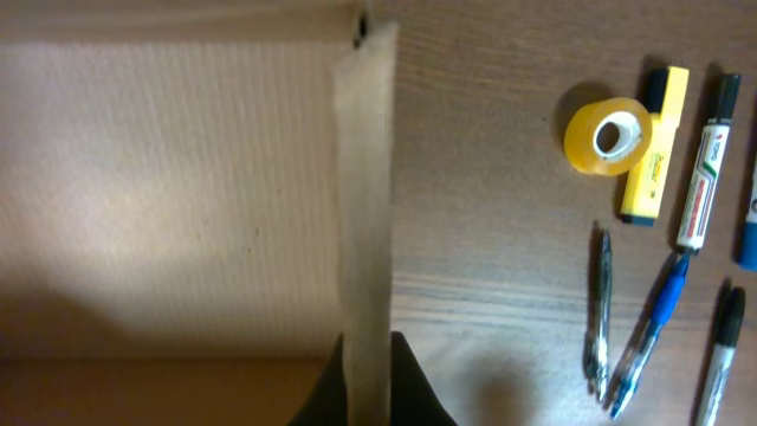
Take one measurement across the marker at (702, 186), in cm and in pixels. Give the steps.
Actual size ≈ 13.5 cm
Edges: (688, 250), (729, 74)
Size in the image = √((729 − 688)² + (250 − 74)²) = 181 px
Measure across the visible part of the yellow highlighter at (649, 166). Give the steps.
Actual size ≈ 11.6 cm
Edges: (636, 223), (672, 67)
Size in the image = √((672 − 636)² + (223 − 67)²) = 160 px
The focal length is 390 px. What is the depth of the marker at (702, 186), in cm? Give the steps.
Distance = focal length × actual size ÷ size in the image = 390 × 13.5 ÷ 181 = 29.1 cm
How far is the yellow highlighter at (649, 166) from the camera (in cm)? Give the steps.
Distance = focal length × actual size ÷ size in the image = 390 × 11.6 ÷ 160 = 28.3 cm
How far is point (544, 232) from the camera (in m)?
0.295
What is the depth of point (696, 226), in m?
0.294
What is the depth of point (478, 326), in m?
0.298
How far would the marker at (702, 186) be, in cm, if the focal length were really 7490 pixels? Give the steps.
Distance = focal length × actual size ÷ size in the image = 7490 × 13.5 ÷ 181 = 558.6 cm
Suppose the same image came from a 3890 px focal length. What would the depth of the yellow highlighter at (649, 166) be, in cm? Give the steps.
Distance = focal length × actual size ÷ size in the image = 3890 × 11.6 ÷ 160 = 282.0 cm
